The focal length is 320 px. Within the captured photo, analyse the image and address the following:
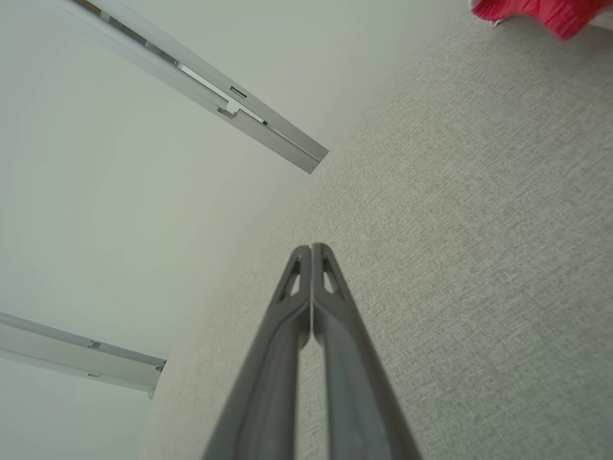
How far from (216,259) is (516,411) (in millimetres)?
860

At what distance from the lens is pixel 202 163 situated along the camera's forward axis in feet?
2.406

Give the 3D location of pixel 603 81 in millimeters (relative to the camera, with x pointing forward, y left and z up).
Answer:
(155, -152, 76)

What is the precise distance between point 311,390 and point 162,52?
0.653 m

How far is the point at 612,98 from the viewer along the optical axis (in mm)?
149

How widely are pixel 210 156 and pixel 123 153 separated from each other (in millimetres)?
195

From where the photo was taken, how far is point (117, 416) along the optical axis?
1022 mm

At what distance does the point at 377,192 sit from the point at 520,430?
18.4cm

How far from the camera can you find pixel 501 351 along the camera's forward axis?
144mm

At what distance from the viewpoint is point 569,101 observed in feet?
0.545

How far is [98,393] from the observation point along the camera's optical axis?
1031 millimetres

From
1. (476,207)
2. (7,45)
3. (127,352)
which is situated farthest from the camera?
(127,352)

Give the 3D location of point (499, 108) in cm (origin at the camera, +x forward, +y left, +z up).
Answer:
(20.3, -12.5, 7.8)

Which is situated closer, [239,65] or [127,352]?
[239,65]

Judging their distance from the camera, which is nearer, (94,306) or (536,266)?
(536,266)

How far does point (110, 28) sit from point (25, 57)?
0.184m

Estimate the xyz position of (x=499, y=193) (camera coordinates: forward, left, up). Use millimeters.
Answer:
(176, -108, 20)

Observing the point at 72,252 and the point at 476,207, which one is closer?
the point at 476,207

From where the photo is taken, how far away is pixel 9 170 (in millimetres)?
702

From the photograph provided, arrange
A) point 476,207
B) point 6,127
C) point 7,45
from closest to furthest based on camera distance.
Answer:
point 476,207, point 7,45, point 6,127

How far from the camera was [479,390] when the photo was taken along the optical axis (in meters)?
0.145

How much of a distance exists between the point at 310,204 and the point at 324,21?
411 mm

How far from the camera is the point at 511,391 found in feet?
0.442
